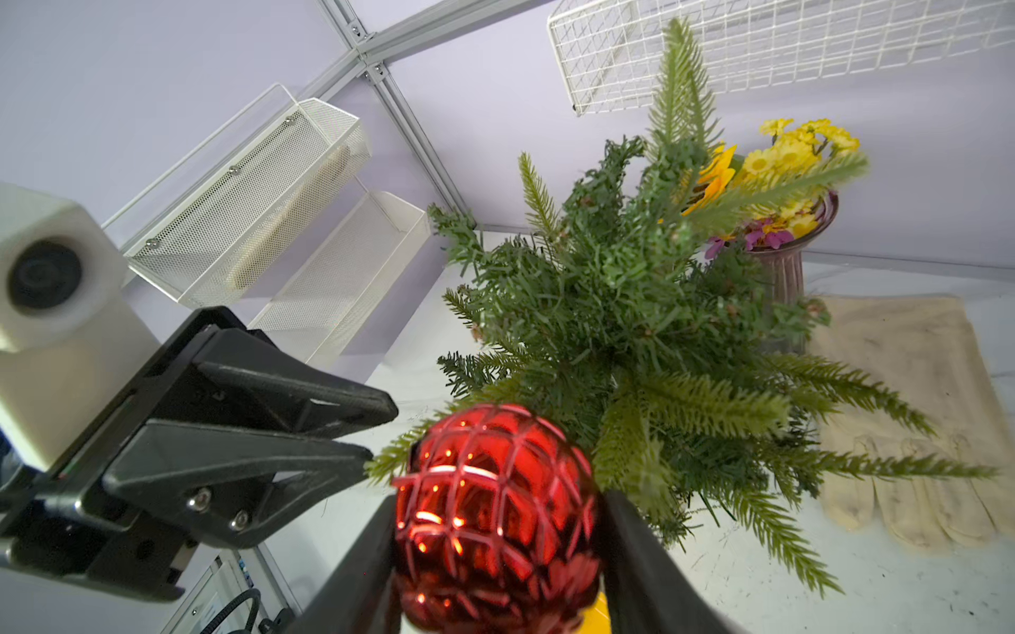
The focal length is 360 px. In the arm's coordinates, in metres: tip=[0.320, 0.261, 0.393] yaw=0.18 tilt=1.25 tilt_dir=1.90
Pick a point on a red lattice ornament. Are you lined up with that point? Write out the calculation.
Red lattice ornament: at (495, 558)
Spot straight below the gripper: (503, 514)
Gap right in the picture ≈ 0.010 m (measured in the arm's xy plane; from this camera angle, the point appears left of the landing spot)
Gap up in the picture ≈ -0.015 m
Picture right, in the arm's axes = (cos(yaw), sin(yaw)) = (cos(0.18), sin(0.18)) = (0.984, 0.179)
Picture up, in the arm's axes = (-sin(yaw), cos(yaw)) = (-0.179, 0.984)
Move = gap right × picture right + gap up × picture up = 0.010 × (0.984, 0.179) + (-0.015) × (-0.179, 0.984) = (0.013, -0.013) m
Target = tip + move = (0.320, 0.261) + (0.013, -0.013) = (0.333, 0.248) m
Distance to move = √(0.013² + (-0.013)²) = 0.018 m
Lined up (within 0.02 m)? 0.018 < 0.02, so yes
